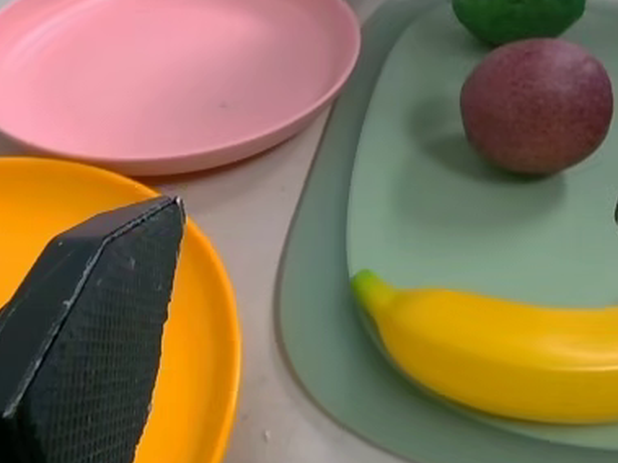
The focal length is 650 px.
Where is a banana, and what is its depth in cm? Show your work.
Location: (512, 361)
Edge pixels: (503, 416), (516, 302)
Size in pixels = sqrt((516 - 503)^2 + (416 - 302)^2) = 115 px
Real size: about 3.3 cm
Distance = focal length * real size / size in pixels = 650 * 3.3 / 115 = 18.7 cm
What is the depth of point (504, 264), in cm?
24.2
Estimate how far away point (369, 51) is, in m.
0.356
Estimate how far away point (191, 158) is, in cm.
25.9
